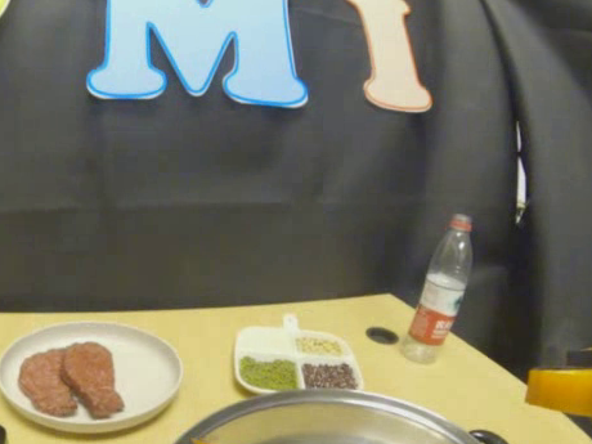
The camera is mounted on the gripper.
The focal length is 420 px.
Q: The spot at (x=218, y=117) is how far from the camera?
A: Around 644 mm
Q: Depth of the spot at (x=443, y=178) from the viewer?
A: Around 931 mm
Q: Can you tell me which is farther away, the spot at (x=94, y=336) or the spot at (x=89, y=212)?
A: The spot at (x=89, y=212)
Q: how far away is the spot at (x=184, y=85) from the camera in this shot
A: Around 607 mm
Q: What distance separates the spot at (x=443, y=178) from the spot at (x=184, y=85)?
A: Around 627 mm
Q: Range to the spot at (x=442, y=212)?
A: Around 953 mm
